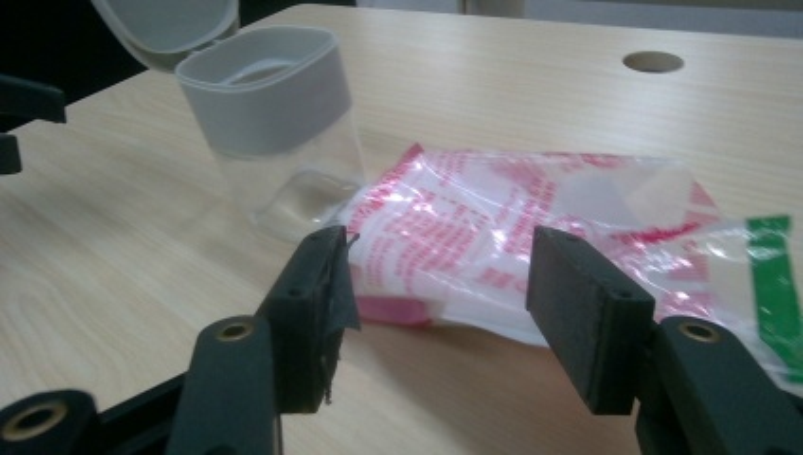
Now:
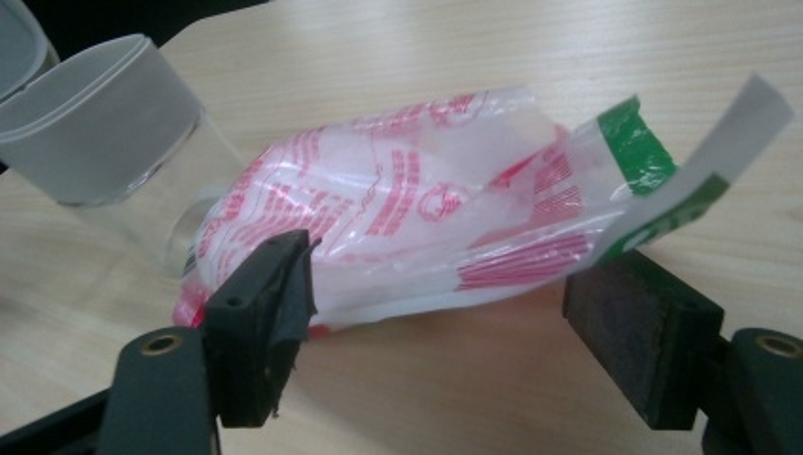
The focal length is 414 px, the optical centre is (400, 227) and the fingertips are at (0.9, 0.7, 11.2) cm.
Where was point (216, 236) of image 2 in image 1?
[367, 220]
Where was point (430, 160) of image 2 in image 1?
[564, 197]
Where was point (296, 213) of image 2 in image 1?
[439, 218]
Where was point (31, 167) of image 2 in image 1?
[213, 115]
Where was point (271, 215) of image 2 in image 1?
[416, 214]
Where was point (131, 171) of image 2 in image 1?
[288, 142]
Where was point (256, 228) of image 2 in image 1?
[407, 224]
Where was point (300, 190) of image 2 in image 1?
[443, 199]
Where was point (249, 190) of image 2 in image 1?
[395, 188]
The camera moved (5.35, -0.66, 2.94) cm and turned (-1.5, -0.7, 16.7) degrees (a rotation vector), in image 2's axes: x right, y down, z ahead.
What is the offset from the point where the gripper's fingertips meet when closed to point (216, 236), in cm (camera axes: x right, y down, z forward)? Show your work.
Same point in image 1: (367, 220)
Lens distortion: small
Without the rotation = (367, 220) rotated by (1.5, 0.7, -16.7) degrees = (370, 218)
Parallax in x = 370 - 216 = 154 px
Pixels from centre = 370 - 400 = -30 px
Depth = (focal length * move right - pixels from centre * move ahead) / parallax = (414 * 5.35 - (-30) * 2.94) / 154 = (2214.9 - (-88.2)) / 154 = 2303.1 / 154 = 15.0 cm
Right of the camera = (x - centre x) * depth / focal length = (216 - 400) * 15.0 / 414 = -6.7 cm
Down from the camera = (y - centre y) * depth / focal length = (236 - 227) * 15.0 / 414 = 0.3 cm
Offset = (right, down, depth) - fingertips = (-6.7, 0.3, 15.0) - (0.9, 0.7, 11.2) = (-7.6, -0.4, 3.8) cm
Between the fingers? no
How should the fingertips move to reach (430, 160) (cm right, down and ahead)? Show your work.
Same point in image 1: (564, 197)
Lens distortion: small
Without the rotation = (564, 197) rotated by (1.5, 0.7, -16.7) degrees = (553, 139)
Parallax in x = 553 - 430 = 123 px
Pixels from centre = 553 - 400 = 153 px
Depth = (focal length * move right - pixels from centre * move ahead) / parallax = (414 * 5.35 - 153 * 2.94) / 123 = (2214.9 - 449.82) / 123 = 1765.08 / 123 = 14.4 cm
Right of the camera = (x - centre x) * depth / focal length = (430 - 400) * 14.4 / 414 = 1.0 cm
Down from the camera = (y - centre y) * depth / focal length = (160 - 227) * 14.4 / 414 = -2.3 cm
Offset = (right, down, depth) - fingertips = (1.0, -2.3, 14.4) - (0.9, 0.7, 11.2) = (0.1, -3.0, 3.2) cm
Between the fingers? no
